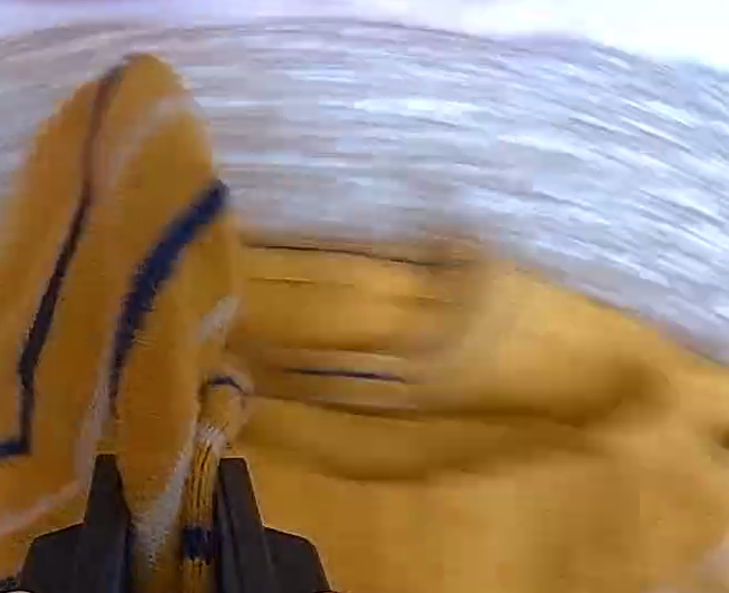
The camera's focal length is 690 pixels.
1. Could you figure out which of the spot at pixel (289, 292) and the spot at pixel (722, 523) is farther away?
Of the spot at pixel (289, 292) and the spot at pixel (722, 523), the camera is farther from the spot at pixel (289, 292).
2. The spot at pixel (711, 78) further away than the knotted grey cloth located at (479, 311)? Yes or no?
I don't see a knotted grey cloth.
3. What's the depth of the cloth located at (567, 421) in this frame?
The cloth located at (567, 421) is at a depth of 22.1 cm.
